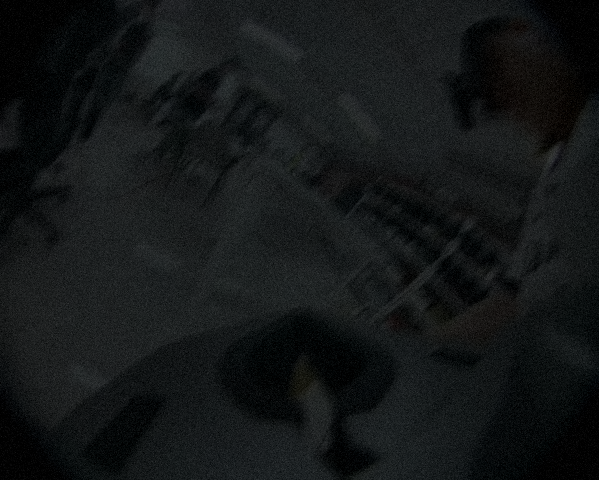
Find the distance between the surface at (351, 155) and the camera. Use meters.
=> 4.62
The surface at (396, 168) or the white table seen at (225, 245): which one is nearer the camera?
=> white table seen at (225, 245)
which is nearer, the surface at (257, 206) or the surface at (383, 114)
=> surface at (257, 206)
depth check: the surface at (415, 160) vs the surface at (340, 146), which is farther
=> surface at (340, 146)
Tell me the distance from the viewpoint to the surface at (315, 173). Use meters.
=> 5.11
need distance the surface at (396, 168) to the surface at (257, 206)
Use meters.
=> 4.37
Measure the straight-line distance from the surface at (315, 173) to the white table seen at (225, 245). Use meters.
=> 5.43
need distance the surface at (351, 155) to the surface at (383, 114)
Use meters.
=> 2.59
